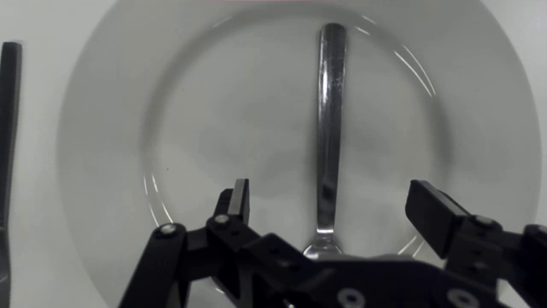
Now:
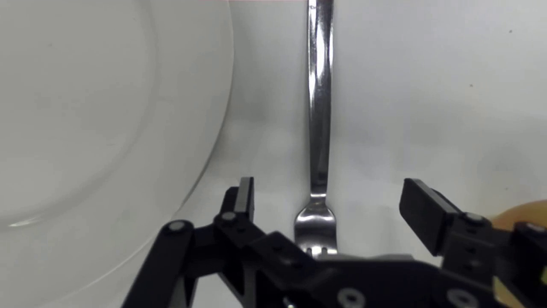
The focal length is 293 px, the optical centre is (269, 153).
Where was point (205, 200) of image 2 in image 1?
hidden
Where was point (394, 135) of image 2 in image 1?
out of view
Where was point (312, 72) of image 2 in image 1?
out of view
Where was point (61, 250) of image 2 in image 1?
out of view
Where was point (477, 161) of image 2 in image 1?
out of view
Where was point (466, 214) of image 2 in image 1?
on the gripper
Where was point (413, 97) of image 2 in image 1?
out of view
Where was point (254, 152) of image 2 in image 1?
hidden
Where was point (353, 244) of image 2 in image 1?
out of view
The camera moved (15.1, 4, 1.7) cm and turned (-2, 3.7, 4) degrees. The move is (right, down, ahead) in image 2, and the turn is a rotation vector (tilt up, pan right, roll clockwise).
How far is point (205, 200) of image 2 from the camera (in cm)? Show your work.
Same point in image 1: hidden, so can't triangulate
Depth ≈ 17.0 cm
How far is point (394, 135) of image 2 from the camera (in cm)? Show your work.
Same point in image 1: out of view, so can't triangulate
Depth ≈ 18.0 cm
